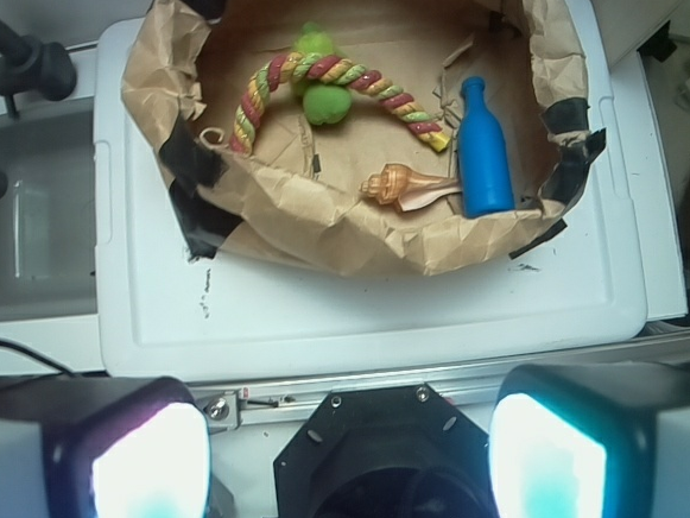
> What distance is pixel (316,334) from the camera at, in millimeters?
300 millimeters or so.
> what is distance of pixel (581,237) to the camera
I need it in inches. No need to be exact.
Its depth is about 12 inches.
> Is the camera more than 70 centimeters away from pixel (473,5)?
No.
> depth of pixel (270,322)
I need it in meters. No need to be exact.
It's about 0.30 meters away.
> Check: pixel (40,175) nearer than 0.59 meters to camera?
Yes.
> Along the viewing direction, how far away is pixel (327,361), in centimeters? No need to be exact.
Roughly 30 centimeters from the viewpoint.
